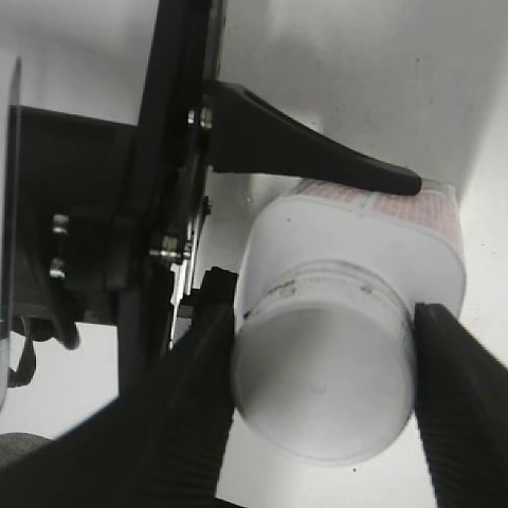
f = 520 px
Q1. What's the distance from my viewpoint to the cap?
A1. Approximately 0.106 meters.

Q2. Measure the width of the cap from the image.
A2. 0.037 meters

